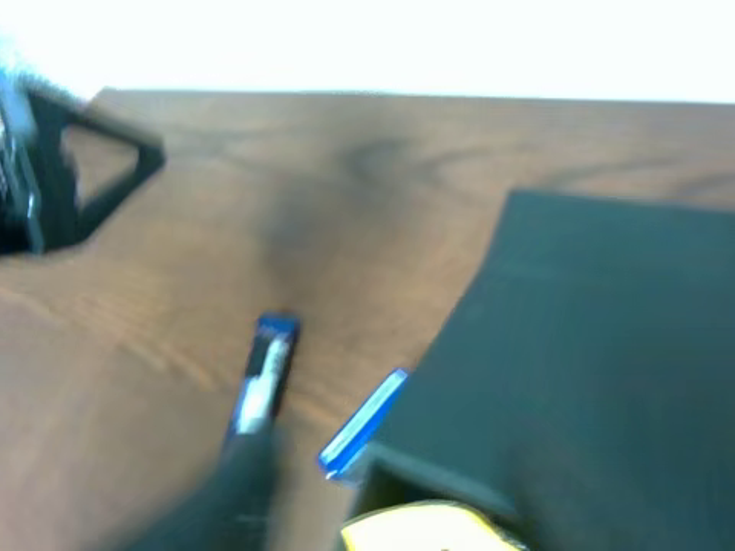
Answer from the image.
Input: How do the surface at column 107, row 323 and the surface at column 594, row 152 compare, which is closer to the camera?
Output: the surface at column 594, row 152
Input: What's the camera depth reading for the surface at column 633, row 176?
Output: 37.7 centimeters
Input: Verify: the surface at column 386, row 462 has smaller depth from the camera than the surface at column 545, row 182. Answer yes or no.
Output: yes
